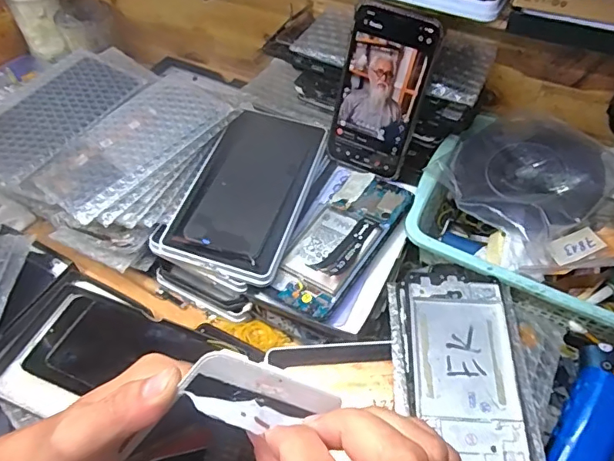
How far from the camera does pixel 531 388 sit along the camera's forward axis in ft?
1.128

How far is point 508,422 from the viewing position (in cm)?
31.4

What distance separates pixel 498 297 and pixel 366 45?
9.27 inches

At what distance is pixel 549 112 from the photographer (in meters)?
0.473

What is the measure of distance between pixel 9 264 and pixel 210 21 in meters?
0.366

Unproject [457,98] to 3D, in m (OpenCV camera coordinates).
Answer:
(0.128, -0.112, 0.417)

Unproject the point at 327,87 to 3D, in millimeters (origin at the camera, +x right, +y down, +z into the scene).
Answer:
(20, -144, 495)

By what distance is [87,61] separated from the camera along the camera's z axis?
51.9 cm

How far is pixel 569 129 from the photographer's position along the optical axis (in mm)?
459

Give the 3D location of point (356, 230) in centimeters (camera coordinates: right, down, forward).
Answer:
(4.4, 0.0, 43.7)

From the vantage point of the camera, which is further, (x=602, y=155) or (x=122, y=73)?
(x=122, y=73)

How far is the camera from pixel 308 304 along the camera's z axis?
1.312 feet

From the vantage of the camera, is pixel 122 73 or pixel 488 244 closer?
pixel 488 244

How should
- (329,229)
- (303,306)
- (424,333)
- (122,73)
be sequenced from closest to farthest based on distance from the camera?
(424,333) < (303,306) < (329,229) < (122,73)

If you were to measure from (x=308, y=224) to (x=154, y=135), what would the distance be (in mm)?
164

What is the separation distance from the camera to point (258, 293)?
16.59 inches

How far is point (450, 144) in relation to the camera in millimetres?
480

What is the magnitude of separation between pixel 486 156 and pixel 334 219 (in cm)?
15.6

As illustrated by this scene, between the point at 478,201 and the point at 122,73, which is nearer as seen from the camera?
the point at 478,201

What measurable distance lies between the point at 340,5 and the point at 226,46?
0.620ft

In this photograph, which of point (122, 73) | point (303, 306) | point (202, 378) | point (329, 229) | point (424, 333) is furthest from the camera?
point (122, 73)

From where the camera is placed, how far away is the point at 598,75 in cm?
43.0

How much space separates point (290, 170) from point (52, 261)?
0.829ft
